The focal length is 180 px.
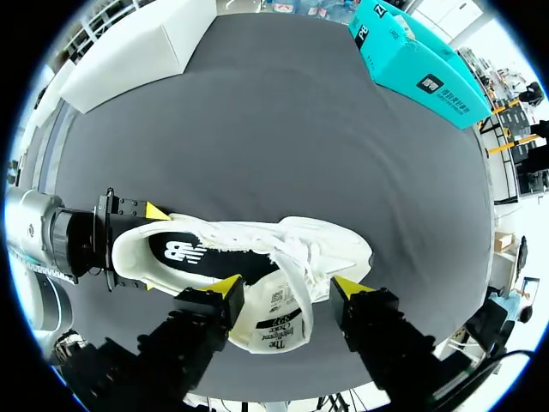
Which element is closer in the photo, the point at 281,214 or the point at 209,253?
the point at 209,253

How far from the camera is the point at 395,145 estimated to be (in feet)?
0.906

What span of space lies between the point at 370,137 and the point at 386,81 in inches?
6.63

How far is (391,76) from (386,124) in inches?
4.76

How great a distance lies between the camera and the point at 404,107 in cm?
29.1

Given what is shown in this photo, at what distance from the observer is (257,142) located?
0.793 ft

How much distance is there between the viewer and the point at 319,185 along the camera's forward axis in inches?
9.83

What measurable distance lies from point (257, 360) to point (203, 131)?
376 mm

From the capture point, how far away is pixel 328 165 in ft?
0.833

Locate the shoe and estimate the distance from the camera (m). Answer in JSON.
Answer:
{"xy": [330, 245], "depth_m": 0.178}

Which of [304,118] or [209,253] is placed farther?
[304,118]

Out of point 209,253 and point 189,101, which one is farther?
point 189,101

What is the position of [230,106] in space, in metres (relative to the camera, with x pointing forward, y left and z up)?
(0.239, 0.090, 0.166)

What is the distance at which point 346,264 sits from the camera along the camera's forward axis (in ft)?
0.594

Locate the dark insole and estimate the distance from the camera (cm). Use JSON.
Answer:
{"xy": [184, 252], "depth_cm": 18.0}

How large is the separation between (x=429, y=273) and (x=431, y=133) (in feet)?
1.054

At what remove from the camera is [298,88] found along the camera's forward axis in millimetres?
256

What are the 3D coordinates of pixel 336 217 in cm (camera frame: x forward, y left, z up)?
(25.0, -7.0, -0.9)

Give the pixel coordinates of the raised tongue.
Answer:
[274,313]

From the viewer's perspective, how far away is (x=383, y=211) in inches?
10.33
